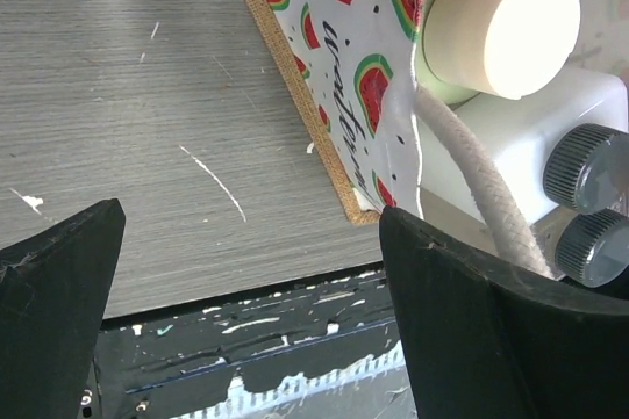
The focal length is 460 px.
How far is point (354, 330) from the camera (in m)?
0.423
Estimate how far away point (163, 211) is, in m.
0.313
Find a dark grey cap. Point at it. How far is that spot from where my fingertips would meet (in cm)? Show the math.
Where the fingertips would meet: pixel (250, 212), depth ≈ 14.9 cm
Dark grey cap: pixel (586, 171), depth ≈ 17.1 cm
Forward = object depth − fingertip depth = 17.1 − 14.9 = 2.2 cm
Right of the fingertips ≈ 12.7 cm
Down from the fingertips ≈ -1.3 cm
Straight-line distance = √(forward² + right² + down²) = √(2.2² + 12.7² + (-1.3)²) = 13.0 cm
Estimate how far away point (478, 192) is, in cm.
12.6
